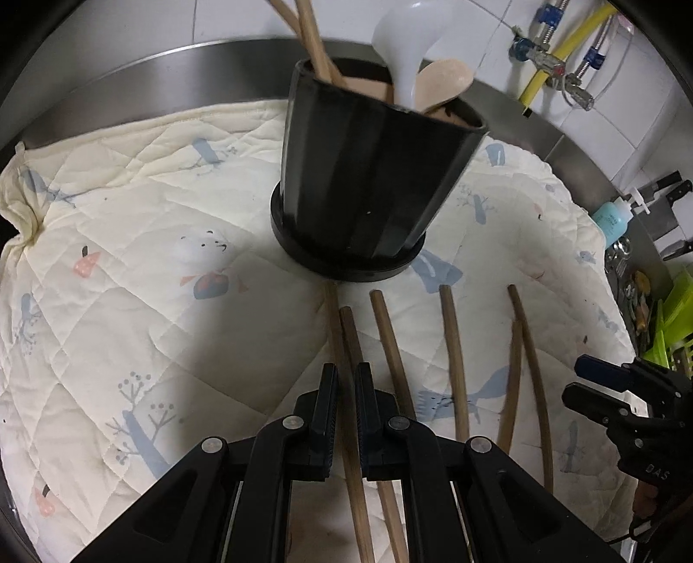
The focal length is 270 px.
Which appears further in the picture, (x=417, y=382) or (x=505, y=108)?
(x=505, y=108)

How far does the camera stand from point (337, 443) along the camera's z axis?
0.392 feet

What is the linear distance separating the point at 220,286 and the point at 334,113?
112 millimetres

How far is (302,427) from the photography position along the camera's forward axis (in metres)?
0.079

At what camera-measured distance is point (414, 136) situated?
0.085 meters

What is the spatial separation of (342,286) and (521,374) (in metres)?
0.147

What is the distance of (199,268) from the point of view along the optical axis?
147 millimetres

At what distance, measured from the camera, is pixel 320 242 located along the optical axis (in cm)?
14.9

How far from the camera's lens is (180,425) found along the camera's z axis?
4.13 inches

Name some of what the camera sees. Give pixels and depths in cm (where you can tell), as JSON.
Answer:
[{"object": "white spoon", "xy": [402, 47]}, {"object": "green rack", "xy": [675, 312]}, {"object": "black ribbed holder", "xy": [372, 182], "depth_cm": 10.8}, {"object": "wooden spoon", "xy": [441, 82], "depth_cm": 11.5}, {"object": "blue bottle", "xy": [611, 221]}]

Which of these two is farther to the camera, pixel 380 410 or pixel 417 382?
pixel 417 382

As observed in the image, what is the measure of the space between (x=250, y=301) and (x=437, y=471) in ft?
0.416

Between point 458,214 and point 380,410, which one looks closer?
point 380,410

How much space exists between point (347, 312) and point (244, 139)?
18.5cm

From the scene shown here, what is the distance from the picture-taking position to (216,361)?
12.6 cm

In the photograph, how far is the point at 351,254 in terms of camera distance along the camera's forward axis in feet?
0.503

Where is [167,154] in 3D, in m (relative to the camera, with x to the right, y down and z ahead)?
(-0.158, -0.128, 0.170)

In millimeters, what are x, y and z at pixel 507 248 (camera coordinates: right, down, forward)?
(161, -52, 229)
